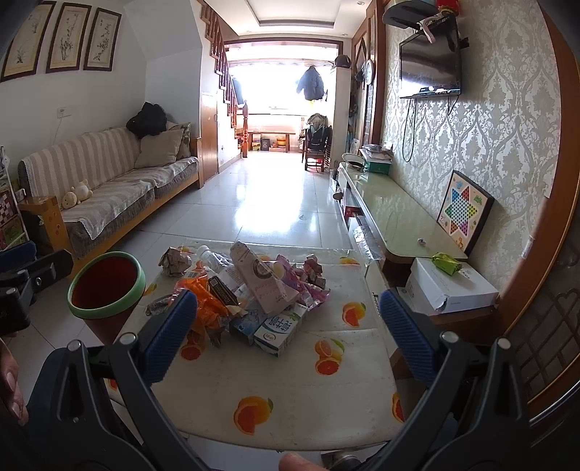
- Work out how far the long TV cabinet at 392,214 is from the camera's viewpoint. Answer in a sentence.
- Seen from the camera, the long TV cabinet at 392,214 lies at a depth of 1012 mm.
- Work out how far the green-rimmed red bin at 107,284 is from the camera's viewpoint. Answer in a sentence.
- Seen from the camera, the green-rimmed red bin at 107,284 lies at a depth of 481 mm.
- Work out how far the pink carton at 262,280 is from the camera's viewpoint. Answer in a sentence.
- Seen from the camera, the pink carton at 262,280 lies at a depth of 389 mm.
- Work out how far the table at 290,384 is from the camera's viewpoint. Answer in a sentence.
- Seen from the camera, the table at 290,384 lies at a depth of 288 mm.
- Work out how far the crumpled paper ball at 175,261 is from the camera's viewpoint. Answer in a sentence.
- Seen from the camera, the crumpled paper ball at 175,261 lies at a depth of 479 mm.
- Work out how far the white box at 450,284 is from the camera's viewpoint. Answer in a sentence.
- Seen from the camera, the white box at 450,284 lies at a depth of 536 mm.
